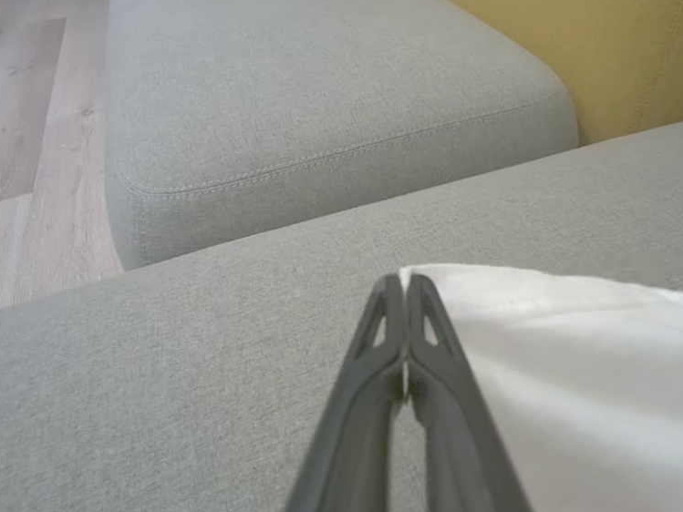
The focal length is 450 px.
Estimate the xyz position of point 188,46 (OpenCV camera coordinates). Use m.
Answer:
(-0.194, -0.268, 0.589)

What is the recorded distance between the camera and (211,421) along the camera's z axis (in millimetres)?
222

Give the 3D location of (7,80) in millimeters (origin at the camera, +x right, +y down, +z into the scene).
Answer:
(-1025, -543, 1469)

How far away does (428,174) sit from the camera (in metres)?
0.480

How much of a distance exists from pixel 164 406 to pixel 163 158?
28.8 centimetres

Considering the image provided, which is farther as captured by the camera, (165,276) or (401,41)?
(401,41)

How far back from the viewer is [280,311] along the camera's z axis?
267 millimetres

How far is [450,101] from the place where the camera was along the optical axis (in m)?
0.484

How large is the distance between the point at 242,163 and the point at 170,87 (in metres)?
0.167

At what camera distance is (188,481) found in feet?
0.668

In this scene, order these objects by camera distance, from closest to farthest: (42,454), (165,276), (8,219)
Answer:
(42,454) < (165,276) < (8,219)

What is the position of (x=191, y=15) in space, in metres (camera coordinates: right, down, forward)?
(-0.215, -0.351, 0.668)

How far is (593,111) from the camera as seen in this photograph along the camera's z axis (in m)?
0.562

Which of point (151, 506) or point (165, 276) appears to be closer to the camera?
point (151, 506)

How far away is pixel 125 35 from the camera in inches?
26.78

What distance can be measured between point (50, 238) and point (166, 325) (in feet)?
2.643

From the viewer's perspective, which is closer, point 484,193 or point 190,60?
point 484,193

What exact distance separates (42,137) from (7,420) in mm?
1188

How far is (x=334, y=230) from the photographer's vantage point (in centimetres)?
32.9

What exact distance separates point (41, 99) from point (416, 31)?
1.228 m

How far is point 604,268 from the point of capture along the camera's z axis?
254 mm

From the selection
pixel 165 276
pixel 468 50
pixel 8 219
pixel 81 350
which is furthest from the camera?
pixel 8 219

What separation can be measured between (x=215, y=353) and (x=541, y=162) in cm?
30.3
